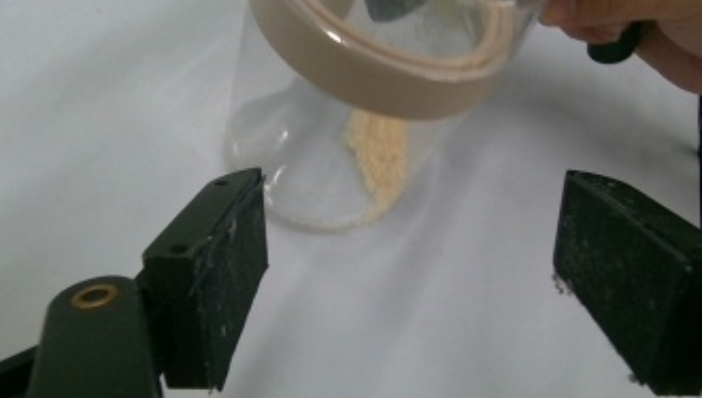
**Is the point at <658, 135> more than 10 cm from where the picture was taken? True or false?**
true

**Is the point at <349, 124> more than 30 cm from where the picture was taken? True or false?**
false

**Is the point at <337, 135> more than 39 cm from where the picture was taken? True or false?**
false

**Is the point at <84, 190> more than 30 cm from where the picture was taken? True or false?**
false

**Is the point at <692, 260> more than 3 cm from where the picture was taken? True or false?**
true

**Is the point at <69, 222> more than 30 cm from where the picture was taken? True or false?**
false

